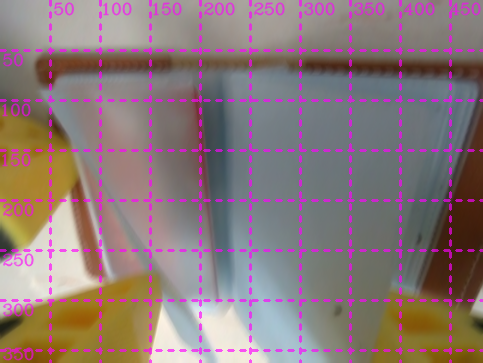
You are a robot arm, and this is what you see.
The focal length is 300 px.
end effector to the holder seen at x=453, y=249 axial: 8 mm
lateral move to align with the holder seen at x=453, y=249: Right by 69 mm
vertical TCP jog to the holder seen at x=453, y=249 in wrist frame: Up by 9 mm
